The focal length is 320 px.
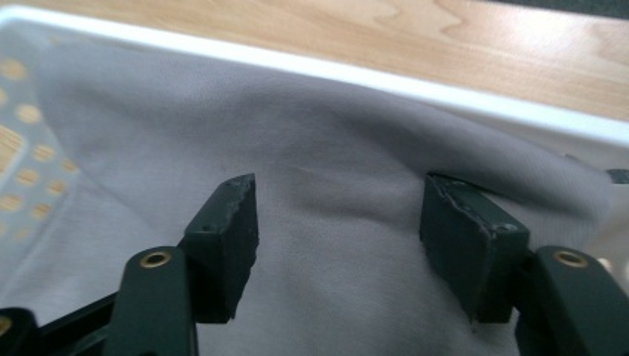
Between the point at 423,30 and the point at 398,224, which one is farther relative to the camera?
the point at 423,30

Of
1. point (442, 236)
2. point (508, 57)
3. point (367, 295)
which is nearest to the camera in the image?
point (442, 236)

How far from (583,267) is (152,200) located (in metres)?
0.152

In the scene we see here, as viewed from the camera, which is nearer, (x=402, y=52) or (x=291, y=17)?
(x=402, y=52)

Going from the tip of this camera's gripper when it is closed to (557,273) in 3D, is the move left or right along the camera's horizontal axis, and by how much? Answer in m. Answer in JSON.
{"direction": "right", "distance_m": 0.037}

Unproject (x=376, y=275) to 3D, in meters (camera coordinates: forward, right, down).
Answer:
(0.113, 0.022, 0.034)

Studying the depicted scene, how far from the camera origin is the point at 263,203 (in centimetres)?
12.7

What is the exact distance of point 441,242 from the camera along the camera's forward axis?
0.290 ft

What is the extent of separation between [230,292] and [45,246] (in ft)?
0.499

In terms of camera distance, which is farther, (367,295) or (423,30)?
(423,30)

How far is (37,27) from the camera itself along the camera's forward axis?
132mm

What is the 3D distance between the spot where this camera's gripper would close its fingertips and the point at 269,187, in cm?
2.8

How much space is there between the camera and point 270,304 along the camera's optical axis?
122 mm

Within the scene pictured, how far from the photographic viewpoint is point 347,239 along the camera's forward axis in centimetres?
11.9

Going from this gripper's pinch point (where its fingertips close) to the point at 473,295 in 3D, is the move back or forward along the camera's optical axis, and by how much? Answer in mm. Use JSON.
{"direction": "back", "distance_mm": 39}

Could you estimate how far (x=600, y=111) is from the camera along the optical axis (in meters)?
0.148

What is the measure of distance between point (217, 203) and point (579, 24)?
0.659 ft

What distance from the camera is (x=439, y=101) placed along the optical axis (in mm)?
86

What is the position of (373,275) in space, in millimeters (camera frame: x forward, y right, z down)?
(113, 21, 34)

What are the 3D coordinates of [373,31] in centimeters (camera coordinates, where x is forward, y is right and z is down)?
(18.9, 3.5, -8.6)

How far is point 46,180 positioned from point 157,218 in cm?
7.2

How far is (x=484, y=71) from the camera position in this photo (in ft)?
0.547

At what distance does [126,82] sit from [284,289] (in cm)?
9.8

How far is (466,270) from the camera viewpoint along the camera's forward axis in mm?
76

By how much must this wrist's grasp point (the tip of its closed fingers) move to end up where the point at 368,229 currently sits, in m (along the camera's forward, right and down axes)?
(0.005, 0.011, 0.012)

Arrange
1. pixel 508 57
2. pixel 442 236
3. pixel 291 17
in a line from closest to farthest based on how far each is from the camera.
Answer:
pixel 442 236, pixel 508 57, pixel 291 17
